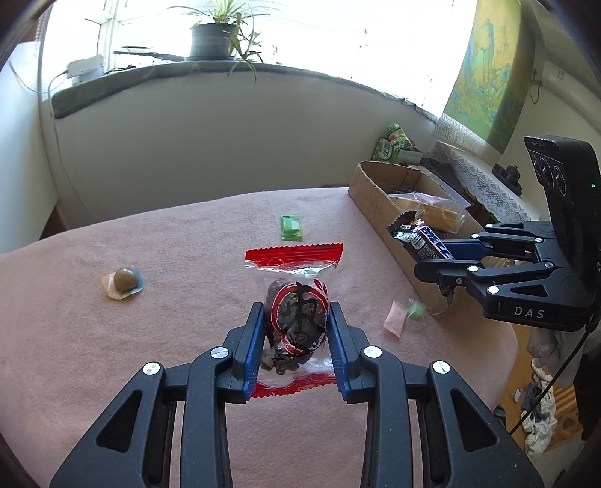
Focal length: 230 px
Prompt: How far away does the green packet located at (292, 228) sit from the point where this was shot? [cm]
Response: 28.3

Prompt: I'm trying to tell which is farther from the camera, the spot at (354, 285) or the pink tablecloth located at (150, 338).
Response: spot at (354, 285)

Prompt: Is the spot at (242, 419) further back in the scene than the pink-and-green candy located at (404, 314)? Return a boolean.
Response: False

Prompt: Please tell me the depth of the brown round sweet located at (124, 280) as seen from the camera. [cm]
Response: 17.7

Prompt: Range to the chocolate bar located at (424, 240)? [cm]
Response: 15.5

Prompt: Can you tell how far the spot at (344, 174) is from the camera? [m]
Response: 0.906

